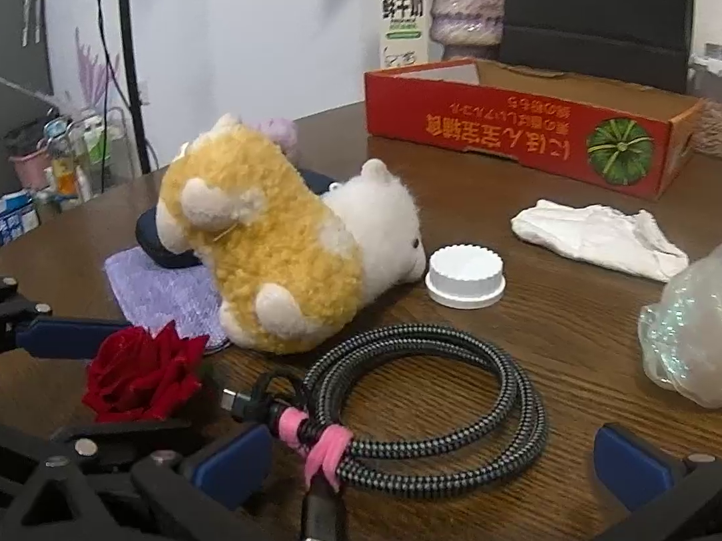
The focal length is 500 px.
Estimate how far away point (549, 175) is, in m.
0.421
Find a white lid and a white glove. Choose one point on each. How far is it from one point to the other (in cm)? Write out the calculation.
White lid: at (465, 275), depth ≈ 24.1 cm
White glove: at (600, 235), depth ≈ 29.4 cm
Gap in the image plane ≈ 9.3 cm
Depth gap = 29.4 - 24.1 = 5.3 cm
Distance = √(gap in the image plane² + depth gap²) = √(9.3² + 5.3²) = 10.7 cm
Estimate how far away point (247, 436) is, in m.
0.114
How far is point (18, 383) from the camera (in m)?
0.187
